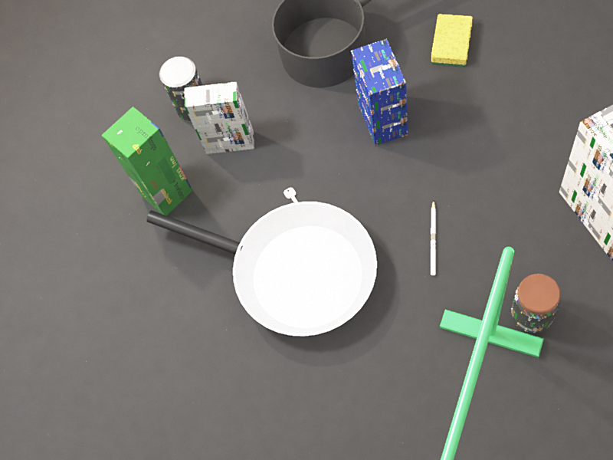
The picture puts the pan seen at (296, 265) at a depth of 1.5 m.
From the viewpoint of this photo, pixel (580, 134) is 1.3 m away.
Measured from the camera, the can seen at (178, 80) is 1.5 m away.
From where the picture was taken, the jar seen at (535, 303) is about 1.3 m away.
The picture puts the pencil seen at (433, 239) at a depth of 1.4 m.
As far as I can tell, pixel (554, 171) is 1.5 m from the camera.
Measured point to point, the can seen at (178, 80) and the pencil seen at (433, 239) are 0.5 m apart.
